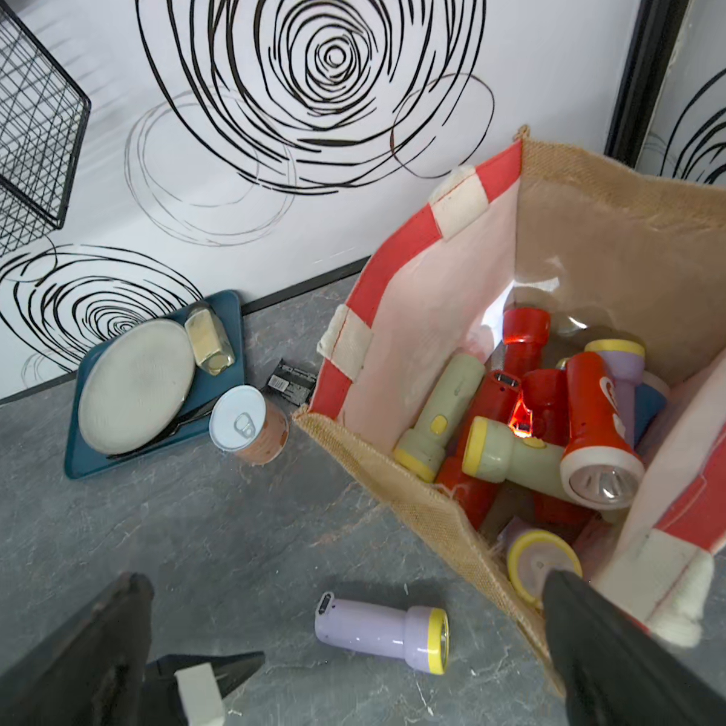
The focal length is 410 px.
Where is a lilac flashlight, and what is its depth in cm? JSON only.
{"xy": [355, 626], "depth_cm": 37.1}
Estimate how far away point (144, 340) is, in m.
0.645
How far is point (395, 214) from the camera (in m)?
0.568
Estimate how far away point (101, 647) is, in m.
0.075
